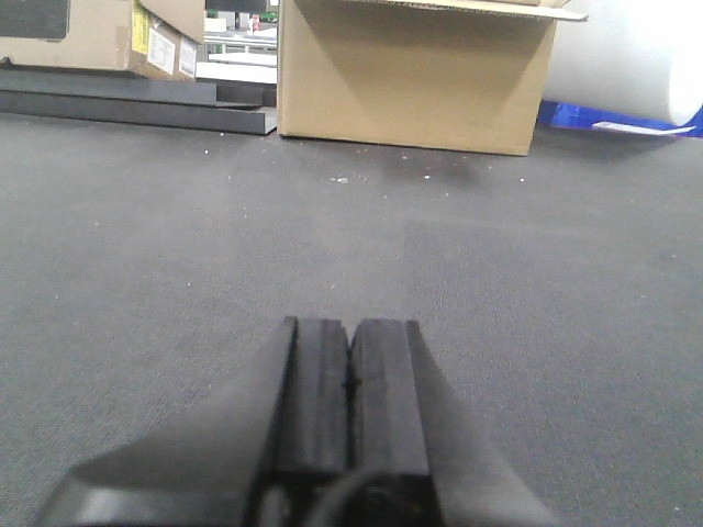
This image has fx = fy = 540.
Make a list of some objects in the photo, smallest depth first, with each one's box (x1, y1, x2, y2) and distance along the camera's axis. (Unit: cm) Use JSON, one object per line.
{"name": "brown cardboard box", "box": [278, 0, 585, 155], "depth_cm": 89.2}
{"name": "brown cardboard box", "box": [0, 0, 204, 79], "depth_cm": 95.5}
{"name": "white foam roll", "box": [544, 0, 703, 126], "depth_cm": 96.3}

